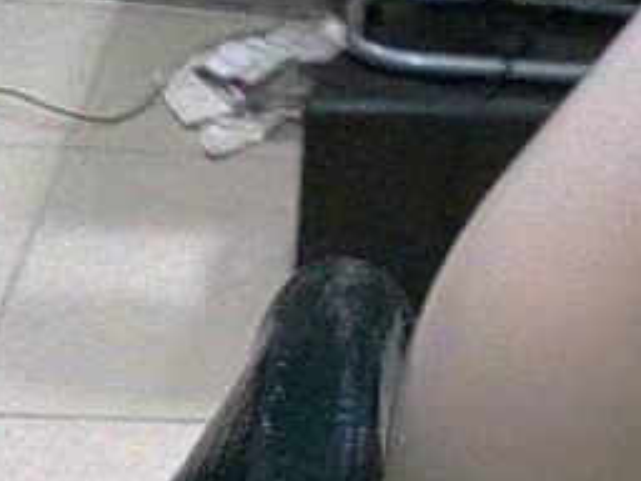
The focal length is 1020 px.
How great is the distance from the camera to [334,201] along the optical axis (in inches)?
38.11

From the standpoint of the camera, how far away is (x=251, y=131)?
55.42 inches

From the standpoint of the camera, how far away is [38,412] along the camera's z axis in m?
0.978

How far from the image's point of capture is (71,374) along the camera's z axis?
1018 millimetres

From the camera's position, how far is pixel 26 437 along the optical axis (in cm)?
95.2

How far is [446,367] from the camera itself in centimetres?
6.1

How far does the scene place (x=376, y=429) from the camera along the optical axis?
68 millimetres

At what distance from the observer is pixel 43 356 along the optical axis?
40.76 inches

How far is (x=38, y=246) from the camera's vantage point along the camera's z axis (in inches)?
46.59
